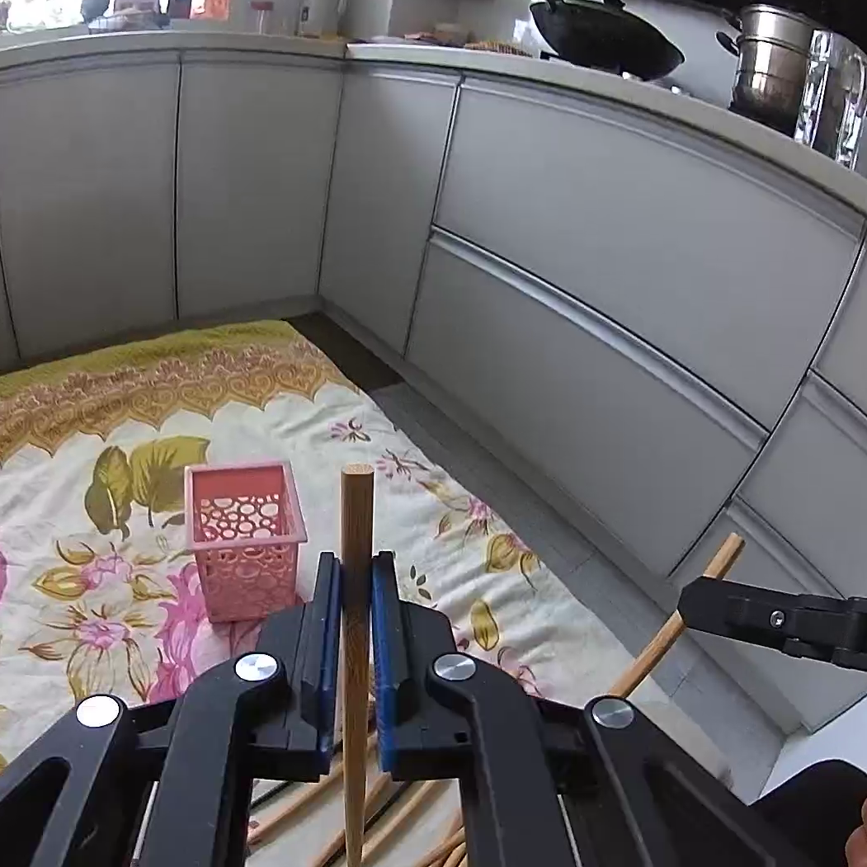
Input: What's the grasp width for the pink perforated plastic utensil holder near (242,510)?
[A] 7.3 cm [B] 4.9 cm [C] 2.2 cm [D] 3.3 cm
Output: A
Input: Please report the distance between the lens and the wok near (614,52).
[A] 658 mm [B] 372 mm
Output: A
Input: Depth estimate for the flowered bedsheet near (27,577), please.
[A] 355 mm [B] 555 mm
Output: A
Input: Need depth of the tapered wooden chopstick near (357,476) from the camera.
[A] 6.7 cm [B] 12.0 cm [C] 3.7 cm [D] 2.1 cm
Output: B
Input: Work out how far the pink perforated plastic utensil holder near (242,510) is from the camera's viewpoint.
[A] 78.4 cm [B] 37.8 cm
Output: B
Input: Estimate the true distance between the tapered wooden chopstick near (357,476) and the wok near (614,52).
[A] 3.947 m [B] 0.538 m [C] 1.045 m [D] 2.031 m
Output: C
